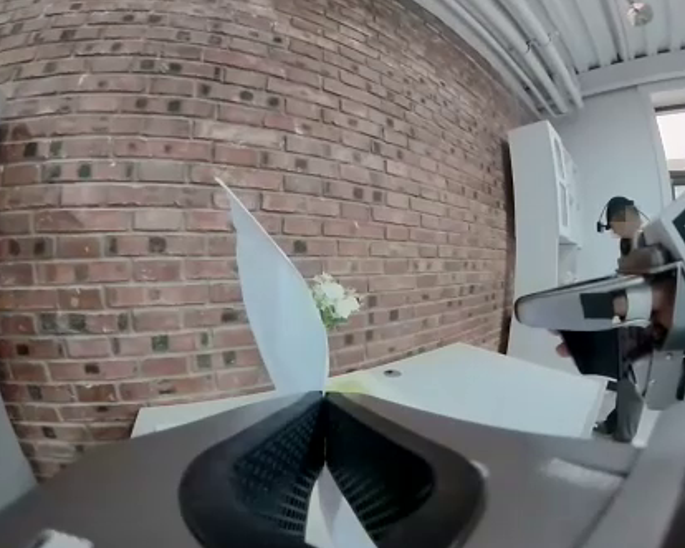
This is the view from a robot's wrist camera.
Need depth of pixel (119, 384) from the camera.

around 0.442m

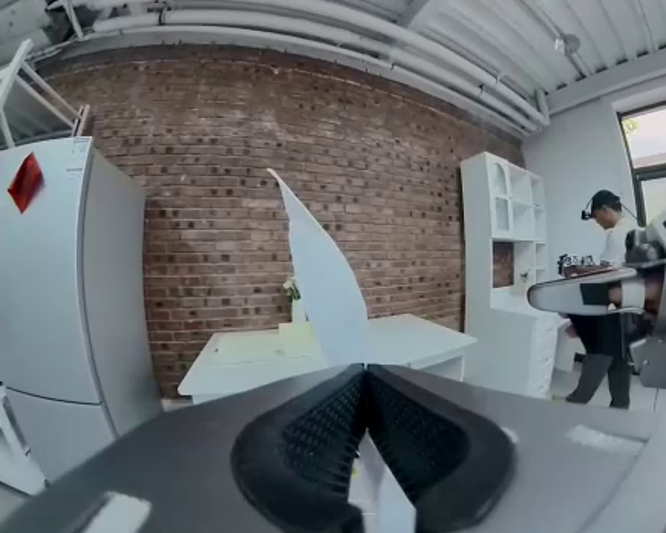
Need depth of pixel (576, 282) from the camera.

around 0.136m

